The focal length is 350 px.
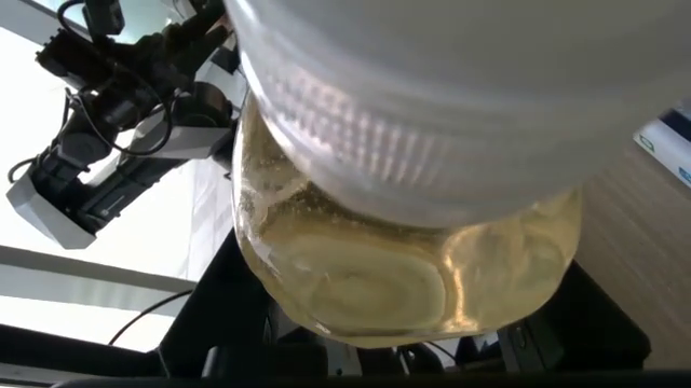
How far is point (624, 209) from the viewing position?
34.1 cm

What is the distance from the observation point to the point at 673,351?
28.0 cm

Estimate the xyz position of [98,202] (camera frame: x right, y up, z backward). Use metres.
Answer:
(-0.402, -0.014, -0.568)

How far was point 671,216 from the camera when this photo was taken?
313 millimetres

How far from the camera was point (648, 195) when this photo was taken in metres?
0.331

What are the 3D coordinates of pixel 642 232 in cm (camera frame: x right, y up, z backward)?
(27.7, -3.6, -32.4)

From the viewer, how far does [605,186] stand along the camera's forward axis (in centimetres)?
36.0

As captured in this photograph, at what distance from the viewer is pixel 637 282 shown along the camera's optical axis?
312 millimetres

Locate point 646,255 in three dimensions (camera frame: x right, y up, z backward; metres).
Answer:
(0.272, -0.057, -0.315)

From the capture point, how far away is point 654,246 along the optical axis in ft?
1.028

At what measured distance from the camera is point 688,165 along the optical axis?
0.273m

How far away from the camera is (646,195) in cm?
33.3
